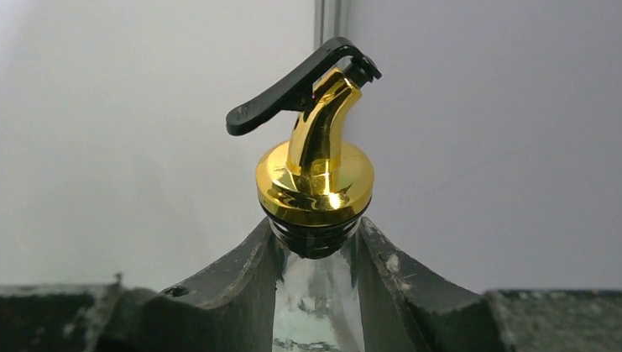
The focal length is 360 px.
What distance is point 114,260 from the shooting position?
1.692 feet

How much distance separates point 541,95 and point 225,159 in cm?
39.0

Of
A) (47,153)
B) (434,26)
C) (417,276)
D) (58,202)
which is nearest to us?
(417,276)

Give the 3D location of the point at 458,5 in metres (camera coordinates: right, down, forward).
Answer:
(0.136, -0.157, 0.330)

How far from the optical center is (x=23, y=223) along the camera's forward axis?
429 mm

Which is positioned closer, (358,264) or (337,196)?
(337,196)

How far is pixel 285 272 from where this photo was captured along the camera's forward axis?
0.411 ft

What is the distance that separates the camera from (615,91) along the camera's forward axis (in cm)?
27.5

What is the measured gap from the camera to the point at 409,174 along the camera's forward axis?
43.8cm

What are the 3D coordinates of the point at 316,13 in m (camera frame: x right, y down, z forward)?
(0.008, -0.210, 0.471)

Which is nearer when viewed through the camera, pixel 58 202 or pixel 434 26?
pixel 434 26

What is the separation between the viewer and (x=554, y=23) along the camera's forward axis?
0.29m

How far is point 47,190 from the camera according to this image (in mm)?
423

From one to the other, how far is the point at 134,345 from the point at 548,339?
0.04 meters

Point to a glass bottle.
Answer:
(317, 333)

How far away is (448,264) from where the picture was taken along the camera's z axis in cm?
41.5

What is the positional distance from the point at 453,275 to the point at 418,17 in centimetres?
28.6

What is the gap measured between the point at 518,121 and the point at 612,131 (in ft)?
0.22
